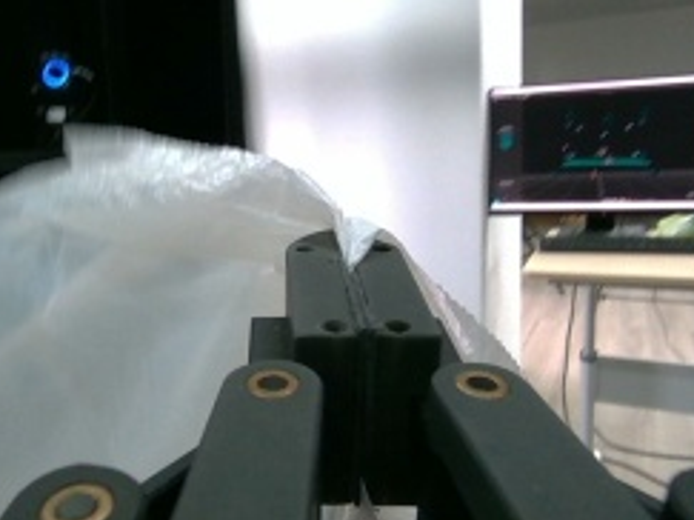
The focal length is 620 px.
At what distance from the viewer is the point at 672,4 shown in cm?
538.1

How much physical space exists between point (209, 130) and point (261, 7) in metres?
0.51

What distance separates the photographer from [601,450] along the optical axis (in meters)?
2.10

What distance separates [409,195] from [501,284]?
463 mm

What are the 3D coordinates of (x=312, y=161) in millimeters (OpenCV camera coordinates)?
(-108, -301, 1891)

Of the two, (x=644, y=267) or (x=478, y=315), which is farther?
(x=478, y=315)

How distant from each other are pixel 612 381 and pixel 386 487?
6.312 ft

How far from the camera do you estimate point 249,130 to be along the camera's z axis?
76.17 inches

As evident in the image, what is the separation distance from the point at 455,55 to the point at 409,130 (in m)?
0.23

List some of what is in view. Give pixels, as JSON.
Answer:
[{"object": "bag", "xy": [109, 321]}]

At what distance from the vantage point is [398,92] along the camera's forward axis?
5.797 feet

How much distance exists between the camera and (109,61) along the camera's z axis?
1507 mm

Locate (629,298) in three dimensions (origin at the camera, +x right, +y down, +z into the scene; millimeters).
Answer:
(1612, 219, 3747)

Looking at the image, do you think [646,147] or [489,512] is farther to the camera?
[646,147]

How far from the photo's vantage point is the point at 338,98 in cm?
182.0

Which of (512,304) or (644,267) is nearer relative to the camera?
(644,267)

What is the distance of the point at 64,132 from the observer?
4.719ft

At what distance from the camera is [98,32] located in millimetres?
1482
